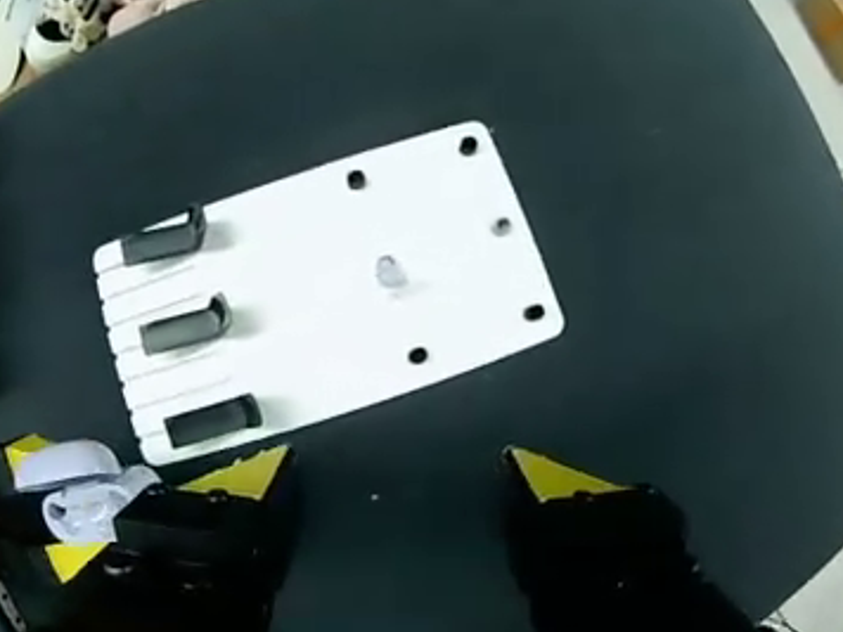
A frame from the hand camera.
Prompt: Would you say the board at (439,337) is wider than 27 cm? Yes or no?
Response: no

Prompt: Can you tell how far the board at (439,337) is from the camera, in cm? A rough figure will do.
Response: 31 cm

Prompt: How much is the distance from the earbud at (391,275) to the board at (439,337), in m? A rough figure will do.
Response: 0.05 m

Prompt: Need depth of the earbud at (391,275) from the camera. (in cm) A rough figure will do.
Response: 29 cm

